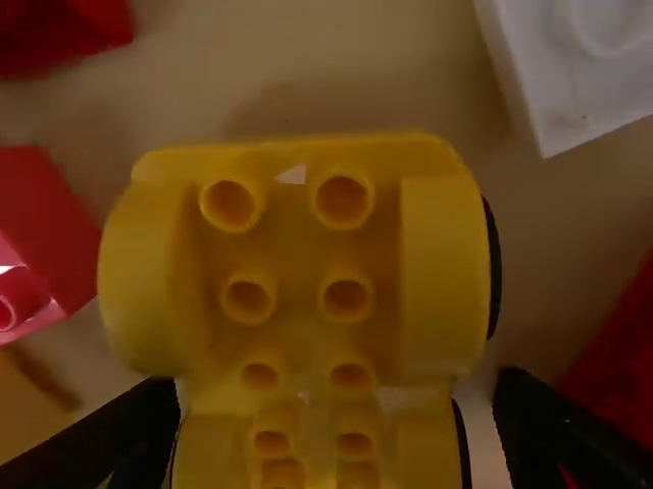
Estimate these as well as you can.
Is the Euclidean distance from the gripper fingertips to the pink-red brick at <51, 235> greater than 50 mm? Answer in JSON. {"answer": true}
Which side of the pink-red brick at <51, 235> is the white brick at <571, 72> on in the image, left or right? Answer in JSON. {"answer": "right"}
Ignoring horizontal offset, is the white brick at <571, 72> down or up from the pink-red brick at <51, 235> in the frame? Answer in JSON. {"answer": "up"}
